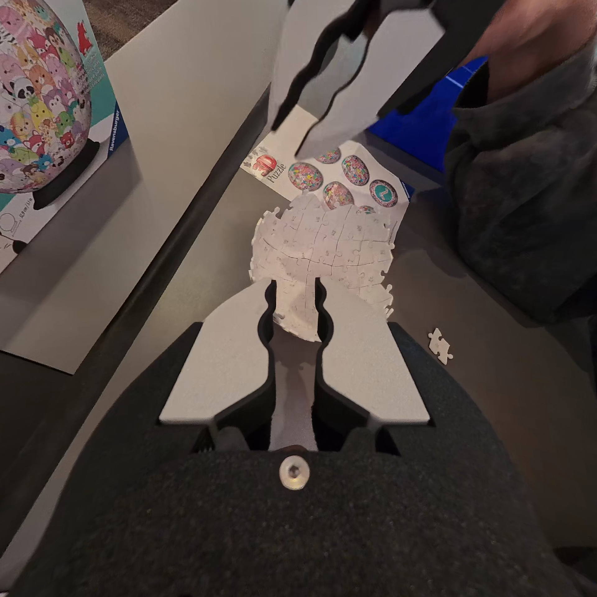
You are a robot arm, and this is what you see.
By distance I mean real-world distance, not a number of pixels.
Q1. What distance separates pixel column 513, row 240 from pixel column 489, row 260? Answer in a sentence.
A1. A string stretched from pixel column 513, row 240 to pixel column 489, row 260 would measure 1.5 inches.

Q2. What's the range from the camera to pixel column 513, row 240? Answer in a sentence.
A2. Pixel column 513, row 240 appears at a camera distance of 11.8 inches.

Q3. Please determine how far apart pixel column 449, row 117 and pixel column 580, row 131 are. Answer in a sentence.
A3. Pixel column 580, row 131 lies at a distance from pixel column 449, row 117 of about 6.7 inches.

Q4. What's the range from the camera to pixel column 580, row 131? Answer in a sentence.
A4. The camera is separated from pixel column 580, row 131 by 7.7 inches.

